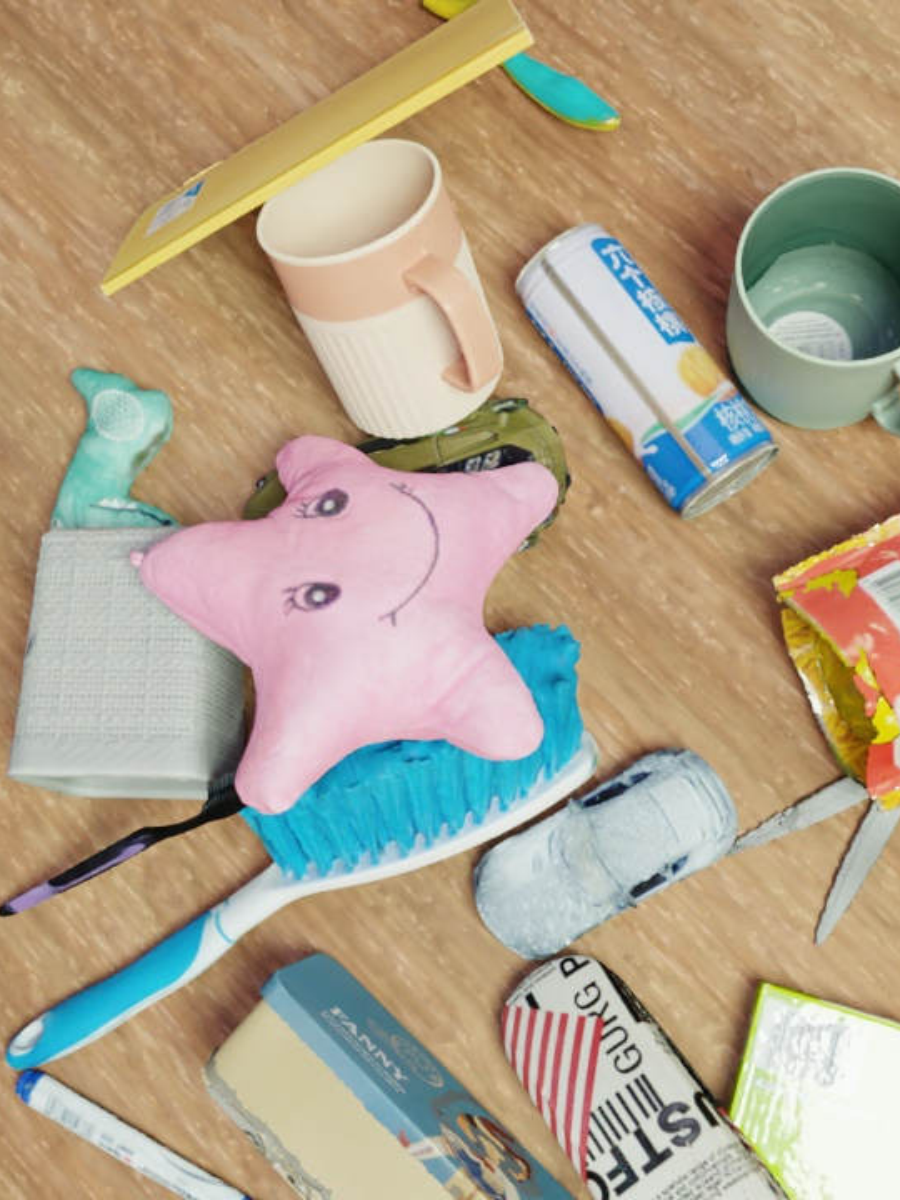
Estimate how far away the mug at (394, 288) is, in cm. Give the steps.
Opposite edges: (328, 162), (456, 422)
True size across the view: about 12.7 cm
Apparent size = sqrt((456 - 328)^2 + (422 - 162)^2) = 290 px
Focal length: about 1530 px
Depth = focal length * true size / apparent size = 1530 * 12.7 / 290 = 67.0 cm
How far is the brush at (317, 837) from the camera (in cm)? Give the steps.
Opposite edges: (4, 1061), (578, 658)
True size across the view: about 31.0 cm
Apparent size = sqrt((578 - 4)^2 + (1061 - 658)^2) = 701 px
Depth = focal length * true size / apparent size = 1530 * 31.0 / 701 = 67.7 cm
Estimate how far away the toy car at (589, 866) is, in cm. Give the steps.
Opposite edges: (482, 921), (724, 783)
True size across the view: about 12.1 cm
Apparent size = sqrt((724 - 482)^2 + (921 - 783)^2) = 279 px
Depth = focal length * true size / apparent size = 1530 * 12.1 / 279 = 66.4 cm
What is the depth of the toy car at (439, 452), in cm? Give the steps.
Opposite edges: (255, 483), (567, 462)
True size across the view: about 14.5 cm
Apparent size = sqrt((567 - 255)^2 + (483 - 462)^2) = 313 px
Depth = focal length * true size / apparent size = 1530 * 14.5 / 313 = 70.9 cm
